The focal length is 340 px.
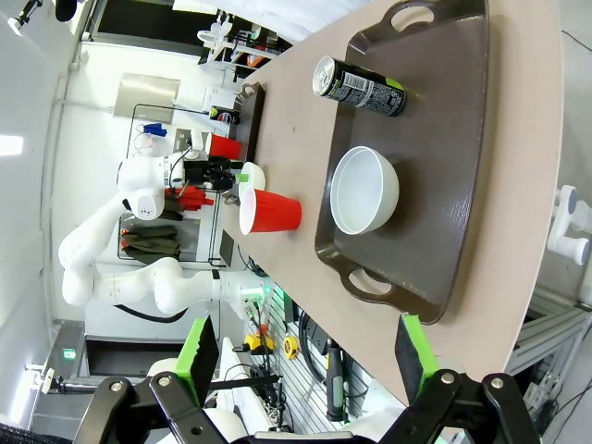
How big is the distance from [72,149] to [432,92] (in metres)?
4.793

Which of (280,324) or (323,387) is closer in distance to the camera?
(323,387)

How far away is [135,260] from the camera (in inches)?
179.53

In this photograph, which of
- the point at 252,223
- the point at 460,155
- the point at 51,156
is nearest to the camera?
the point at 460,155

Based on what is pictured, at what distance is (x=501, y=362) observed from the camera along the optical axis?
0.267 meters

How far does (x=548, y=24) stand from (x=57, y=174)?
5.027m

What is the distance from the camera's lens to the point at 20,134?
2611 millimetres

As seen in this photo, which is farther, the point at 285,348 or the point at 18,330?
the point at 18,330

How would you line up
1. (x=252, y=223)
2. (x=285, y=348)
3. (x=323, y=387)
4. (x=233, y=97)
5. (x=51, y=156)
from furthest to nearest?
1. (x=233, y=97)
2. (x=51, y=156)
3. (x=285, y=348)
4. (x=323, y=387)
5. (x=252, y=223)

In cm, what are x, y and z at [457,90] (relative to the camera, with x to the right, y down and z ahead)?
(18.1, -16.1, 33.6)

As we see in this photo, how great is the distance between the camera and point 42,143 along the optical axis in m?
3.205

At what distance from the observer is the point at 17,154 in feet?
8.562

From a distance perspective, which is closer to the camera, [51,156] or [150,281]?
[150,281]

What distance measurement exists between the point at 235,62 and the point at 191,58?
113.7 cm

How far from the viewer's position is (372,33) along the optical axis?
1.517 feet

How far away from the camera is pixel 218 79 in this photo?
4403 mm

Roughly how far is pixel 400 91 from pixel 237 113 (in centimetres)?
81.0

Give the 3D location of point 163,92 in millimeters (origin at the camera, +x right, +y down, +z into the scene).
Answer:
(-1907, -1909, 4134)

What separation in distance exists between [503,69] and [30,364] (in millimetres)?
4825

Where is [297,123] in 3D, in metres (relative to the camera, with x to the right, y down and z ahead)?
(-0.007, -0.240, 0.736)

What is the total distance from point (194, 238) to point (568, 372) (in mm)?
4943

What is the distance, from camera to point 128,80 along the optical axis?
3.897 metres

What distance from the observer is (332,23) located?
2.020ft
